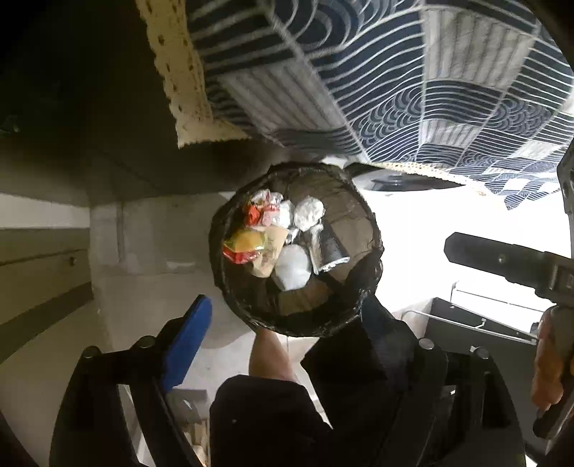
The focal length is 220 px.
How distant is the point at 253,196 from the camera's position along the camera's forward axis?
306mm

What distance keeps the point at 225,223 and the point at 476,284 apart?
1.627m

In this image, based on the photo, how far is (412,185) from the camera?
56.5 cm

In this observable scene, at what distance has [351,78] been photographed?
94 mm

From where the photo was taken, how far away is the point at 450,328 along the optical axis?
2.818 ft

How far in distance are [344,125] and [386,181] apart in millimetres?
438

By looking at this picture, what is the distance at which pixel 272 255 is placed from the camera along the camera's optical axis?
343mm

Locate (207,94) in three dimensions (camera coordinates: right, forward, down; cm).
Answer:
(-6.4, 14.0, -11.5)

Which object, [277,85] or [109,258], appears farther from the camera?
[109,258]

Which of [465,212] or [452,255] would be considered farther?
[465,212]

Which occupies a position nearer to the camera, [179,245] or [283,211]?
[283,211]

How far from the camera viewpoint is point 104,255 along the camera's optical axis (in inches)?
24.51

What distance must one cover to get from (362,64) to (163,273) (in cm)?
82.5

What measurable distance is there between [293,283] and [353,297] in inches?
4.03

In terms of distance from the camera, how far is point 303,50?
2.73 inches

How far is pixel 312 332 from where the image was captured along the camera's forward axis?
30.4 centimetres

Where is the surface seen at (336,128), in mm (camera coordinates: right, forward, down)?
(36, 147, -83)

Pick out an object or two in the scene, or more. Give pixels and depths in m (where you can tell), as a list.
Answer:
- shiny metallic sleeve [325, 248]: 0.369 m
- tan paper scrap [271, 252]: 0.342 m
- crinkled black plastic bag [356, 308]
- glossy yellow-and-red snack wrapper [246, 246]: 0.312 m
- soft white crumpled tissue [292, 268]: 0.364 m
